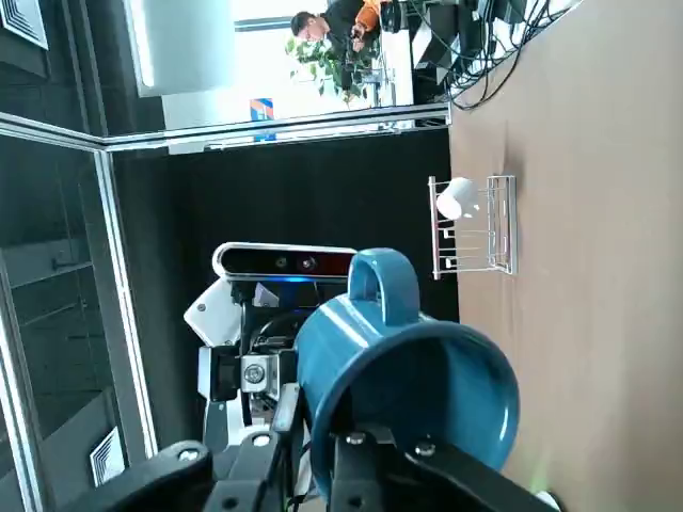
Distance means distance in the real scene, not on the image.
How far is the point at x=485, y=298 away from the point at x=525, y=162? Roughly is fine.

45 centimeters.

How far is the point at x=334, y=236 away from the point at x=519, y=372? Roughly is fine.

74 centimeters.

How far is the point at x=93, y=252 away from the point at x=256, y=427? Roughly is fine.

146 centimeters.

